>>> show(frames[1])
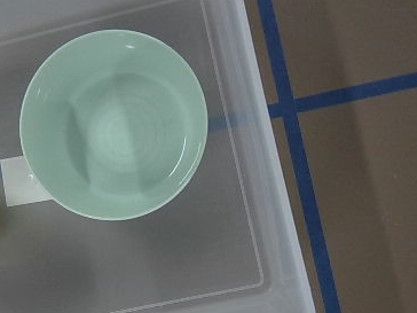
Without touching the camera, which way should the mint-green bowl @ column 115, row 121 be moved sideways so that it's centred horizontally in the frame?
right
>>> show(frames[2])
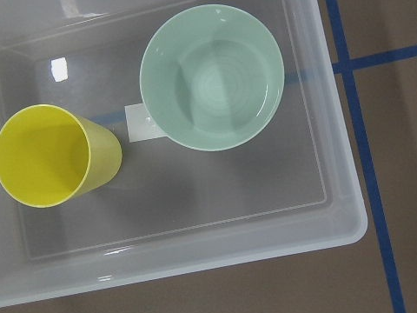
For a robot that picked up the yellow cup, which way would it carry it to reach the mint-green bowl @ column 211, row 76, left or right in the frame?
right
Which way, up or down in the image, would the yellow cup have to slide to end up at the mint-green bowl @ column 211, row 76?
up
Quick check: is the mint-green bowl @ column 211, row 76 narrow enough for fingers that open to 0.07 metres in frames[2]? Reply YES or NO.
NO
